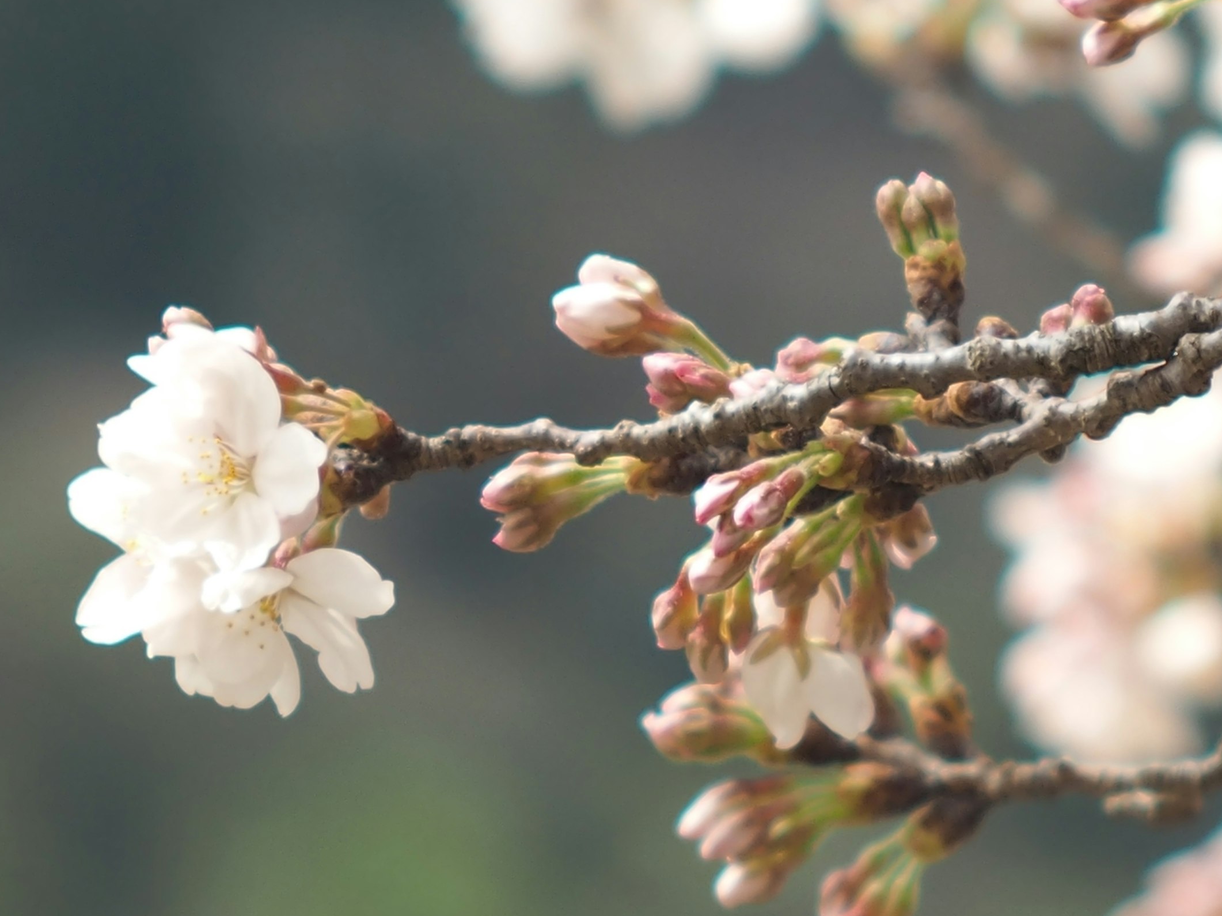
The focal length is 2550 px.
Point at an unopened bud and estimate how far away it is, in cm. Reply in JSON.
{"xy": [624, 312], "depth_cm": 33.6}
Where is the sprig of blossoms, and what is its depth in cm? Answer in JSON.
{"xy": [224, 525], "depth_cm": 32.0}
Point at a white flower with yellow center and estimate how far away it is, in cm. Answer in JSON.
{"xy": [261, 624], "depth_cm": 32.6}
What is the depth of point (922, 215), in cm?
33.3
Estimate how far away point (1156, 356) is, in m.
0.30
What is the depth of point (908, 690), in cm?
38.3
